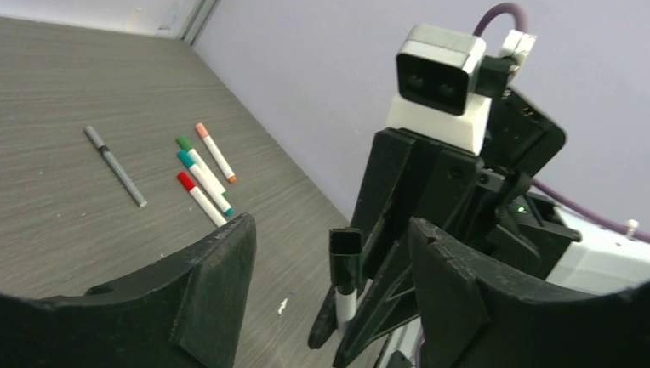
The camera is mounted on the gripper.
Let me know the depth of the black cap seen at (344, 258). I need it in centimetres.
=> 14.3 centimetres
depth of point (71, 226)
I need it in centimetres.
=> 38.3 centimetres
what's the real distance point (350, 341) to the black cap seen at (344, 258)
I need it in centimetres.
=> 5.4 centimetres
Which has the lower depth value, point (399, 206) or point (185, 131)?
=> point (399, 206)
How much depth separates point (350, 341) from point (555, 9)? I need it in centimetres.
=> 36.5 centimetres
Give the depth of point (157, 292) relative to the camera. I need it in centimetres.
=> 7.2 centimetres
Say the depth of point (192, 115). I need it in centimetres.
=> 63.9 centimetres
